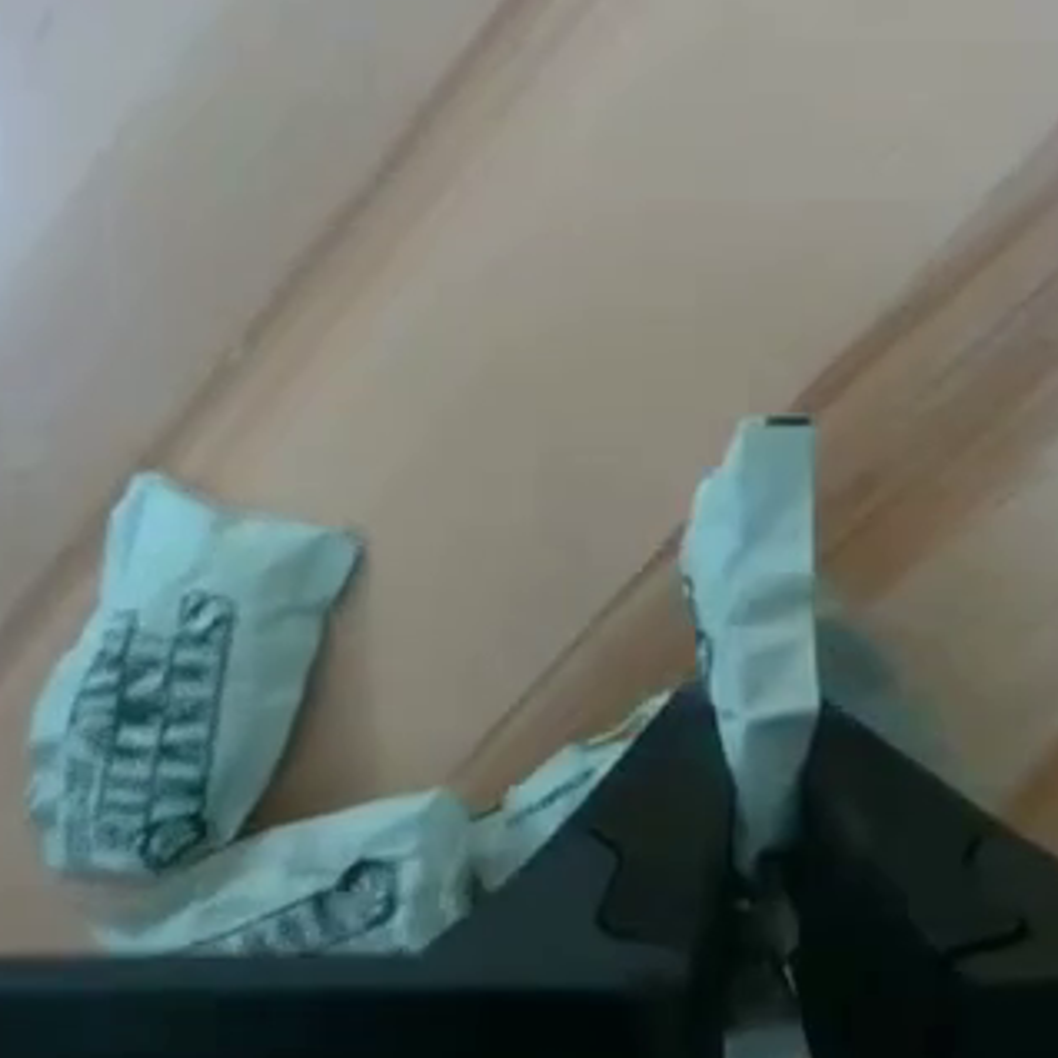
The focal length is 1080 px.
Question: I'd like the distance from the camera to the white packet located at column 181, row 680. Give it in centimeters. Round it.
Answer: 12

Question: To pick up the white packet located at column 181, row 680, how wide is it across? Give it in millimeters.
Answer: 28

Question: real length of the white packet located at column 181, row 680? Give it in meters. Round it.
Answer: 0.05

